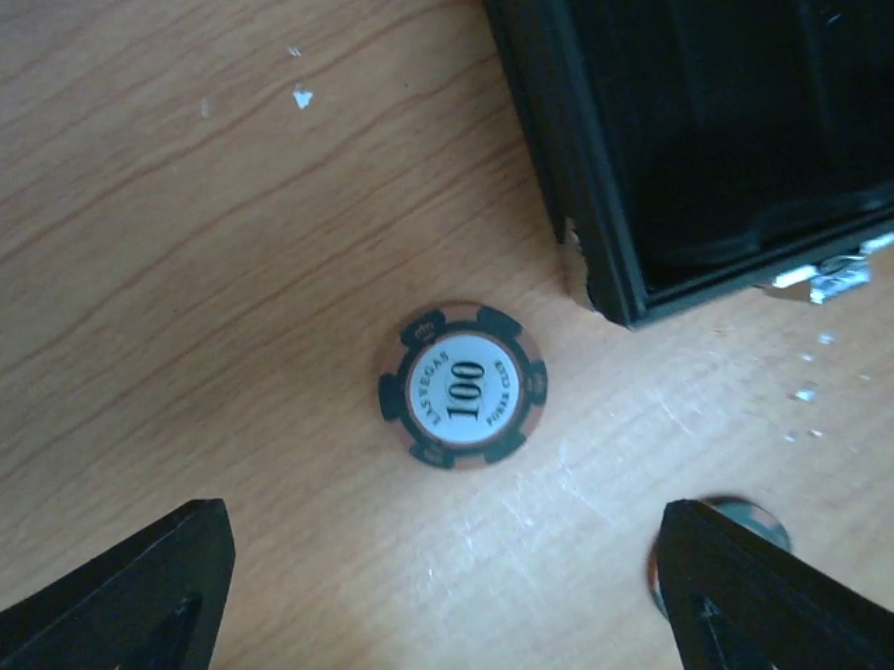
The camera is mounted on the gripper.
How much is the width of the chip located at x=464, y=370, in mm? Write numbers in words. Forty millimetres
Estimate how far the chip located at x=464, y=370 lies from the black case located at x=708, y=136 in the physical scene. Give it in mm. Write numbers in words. Seventy-four millimetres
